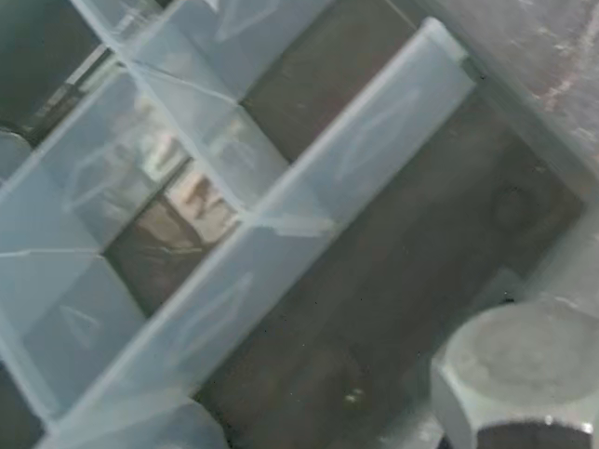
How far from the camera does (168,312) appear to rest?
193 mm

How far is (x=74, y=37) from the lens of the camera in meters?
0.28

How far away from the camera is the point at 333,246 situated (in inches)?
9.14

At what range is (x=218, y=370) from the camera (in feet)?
0.82

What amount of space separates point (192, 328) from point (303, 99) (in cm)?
8.3

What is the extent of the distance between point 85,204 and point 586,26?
0.18 metres

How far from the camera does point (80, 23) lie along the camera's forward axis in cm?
27.7

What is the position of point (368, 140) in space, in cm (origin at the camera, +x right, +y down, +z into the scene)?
(2.0, -2.3, 18.8)

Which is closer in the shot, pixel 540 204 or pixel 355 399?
pixel 540 204

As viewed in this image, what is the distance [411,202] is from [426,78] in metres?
0.05

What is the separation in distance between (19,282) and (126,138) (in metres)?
0.05

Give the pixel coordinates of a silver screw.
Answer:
(531, 384)

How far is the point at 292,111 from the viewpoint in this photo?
24.5 centimetres

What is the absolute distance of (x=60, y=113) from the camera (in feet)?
0.97

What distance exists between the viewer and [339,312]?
0.755 feet

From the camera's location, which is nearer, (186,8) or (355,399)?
(186,8)

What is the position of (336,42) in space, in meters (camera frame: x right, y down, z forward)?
(0.013, -0.063, 0.239)

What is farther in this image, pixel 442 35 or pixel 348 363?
pixel 348 363

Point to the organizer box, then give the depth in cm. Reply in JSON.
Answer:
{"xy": [540, 170], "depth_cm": 19.8}
